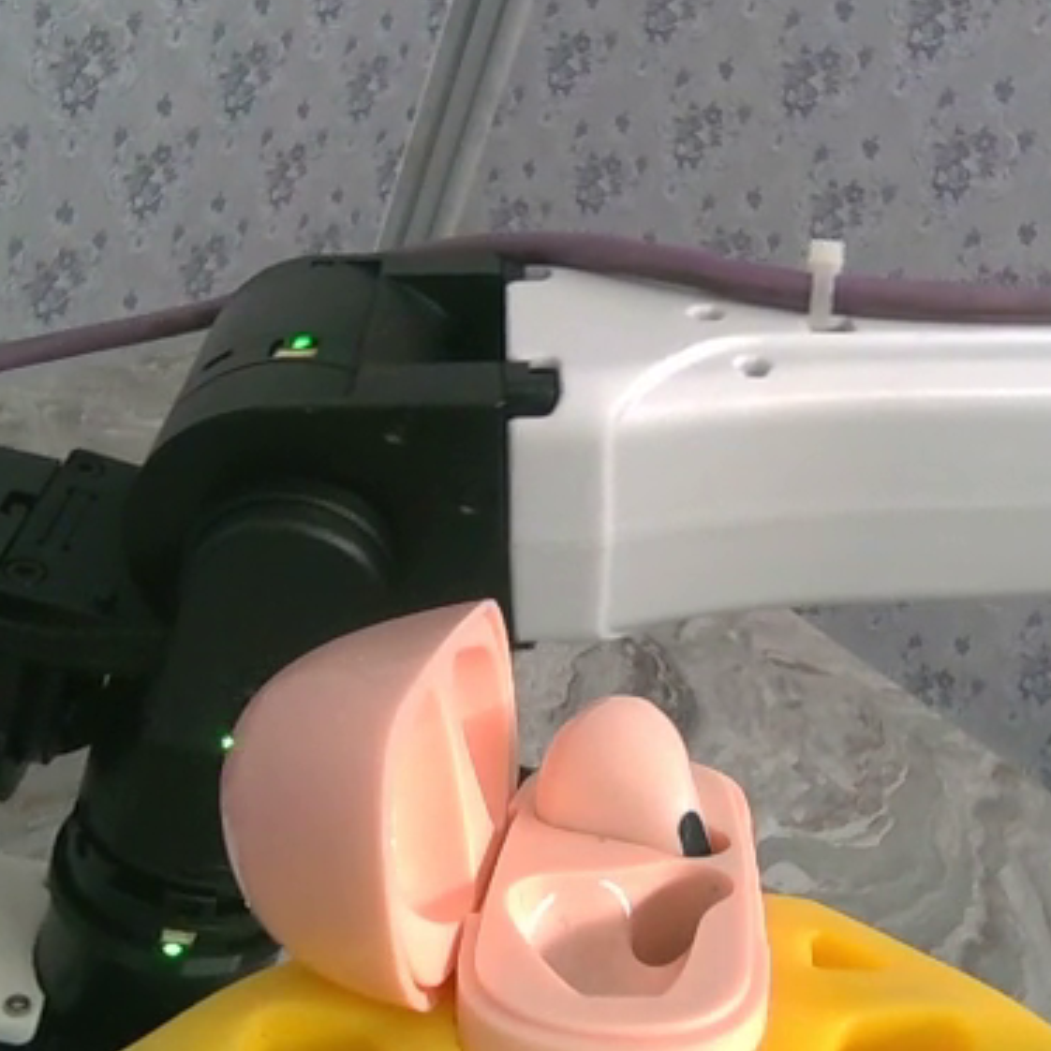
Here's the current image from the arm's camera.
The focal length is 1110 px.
In the camera image, which way does the gripper travel when it goes straight from the lid over to the pale pink earbud seen at (x=616, y=779): right or left?
Answer:
right
Does moving the pale pink earbud seen at (x=616, y=779) leftward, as the camera sees it, eat into the gap between it and the lid?
Answer:
yes
